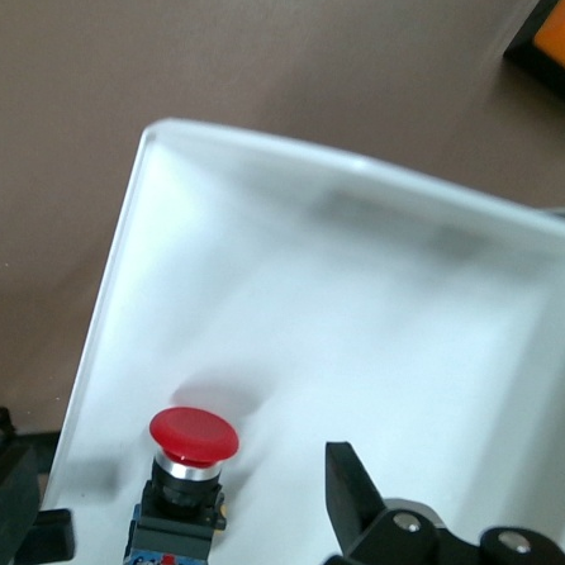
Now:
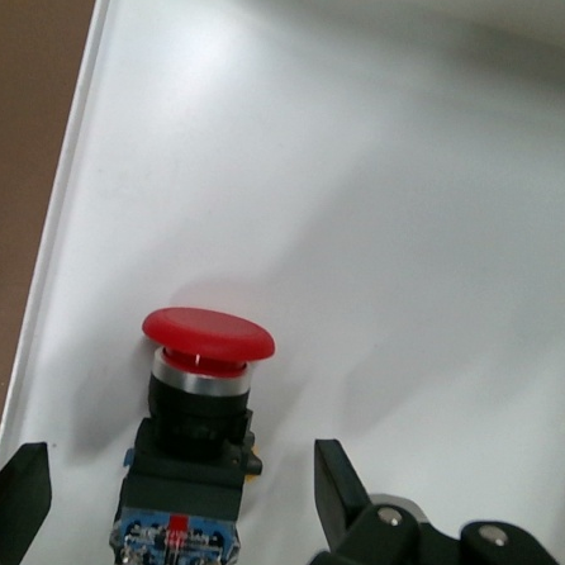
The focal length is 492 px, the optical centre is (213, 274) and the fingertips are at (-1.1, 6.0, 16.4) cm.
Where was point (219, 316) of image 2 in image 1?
[203, 417]
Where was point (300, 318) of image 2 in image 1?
[260, 416]
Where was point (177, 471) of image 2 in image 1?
[169, 527]
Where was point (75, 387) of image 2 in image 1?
[99, 456]
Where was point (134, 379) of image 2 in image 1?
[142, 452]
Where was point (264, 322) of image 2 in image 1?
[233, 420]
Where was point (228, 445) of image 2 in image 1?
[204, 508]
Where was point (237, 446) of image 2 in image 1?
[210, 508]
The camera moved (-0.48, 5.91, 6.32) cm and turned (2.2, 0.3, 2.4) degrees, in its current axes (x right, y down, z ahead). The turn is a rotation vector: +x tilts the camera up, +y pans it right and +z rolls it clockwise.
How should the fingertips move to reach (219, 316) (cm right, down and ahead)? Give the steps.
Match in image 1: (203, 417)
Lens distortion: small
Without the rotation = (203, 417) rotated by (-2.2, -0.3, -2.4) degrees = (207, 438)
Disparity in y = 438 - 316 = 122 px
Pixels from centre = 438 - 274 = 164 px
Depth = (focal length · move down - pixels from centre · move ahead) / disparity = (492 · 5.91 - 164 · 6.32) / 122 = (2907.72 - 1036.48) / 122 = 1871.24 / 122 = 15.3 cm
Right of the camera = (x - centre x) · depth / focal length = (219 - 213) · 15.3 / 492 = 0.2 cm
Down from the camera = (y - centre y) · depth / focal length = (316 - 274) · 15.3 / 492 = 1.3 cm
From the fingertips = (right, down, depth) - fingertips = (0.2, 1.3, 15.3) - (-1.1, 6.0, 16.4) = (1.3, -4.7, -1.1) cm
If I closed now, would that point be between the fingertips? no
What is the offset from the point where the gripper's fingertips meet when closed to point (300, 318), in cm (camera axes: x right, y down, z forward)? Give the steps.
Match in image 1: (260, 416)
Lens distortion: small
Without the rotation = (260, 416) rotated by (-2.2, -0.3, -2.4) degrees = (264, 435)
Disparity in y = 435 - 318 = 117 px
Pixels from centre = 435 - 274 = 161 px
Depth = (focal length · move down - pixels from centre · move ahead) / disparity = (492 · 5.91 - 161 · 6.32) / 117 = (2907.72 - 1017.52) / 117 = 1890.2 / 117 = 16.2 cm
Right of the camera = (x - centre x) · depth / focal length = (300 - 213) · 16.2 / 492 = 2.9 cm
Down from the camera = (y - centre y) · depth / focal length = (318 - 274) · 16.2 / 492 = 1.4 cm
From the fingertips = (right, down, depth) - fingertips = (2.9, 1.4, 16.2) - (-1.1, 6.0, 16.4) = (4.0, -4.6, -0.2) cm
If I closed now, would that point be between the fingertips? no
